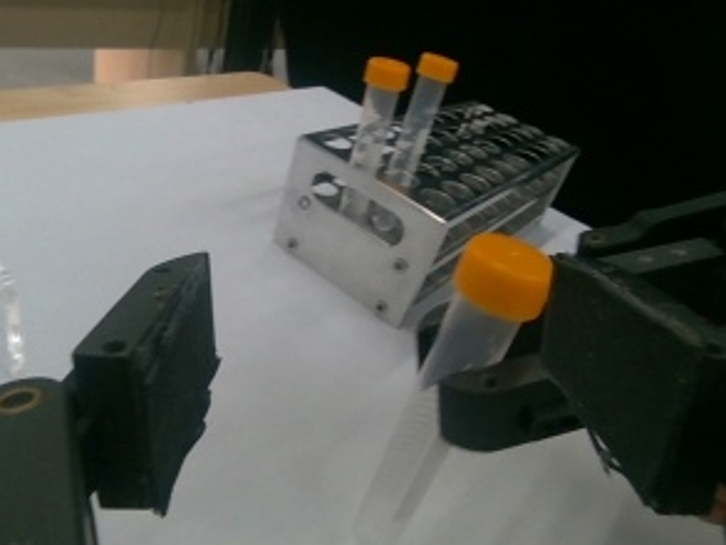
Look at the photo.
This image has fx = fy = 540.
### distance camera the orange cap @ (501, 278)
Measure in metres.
0.114

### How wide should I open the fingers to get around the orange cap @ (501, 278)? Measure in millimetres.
20

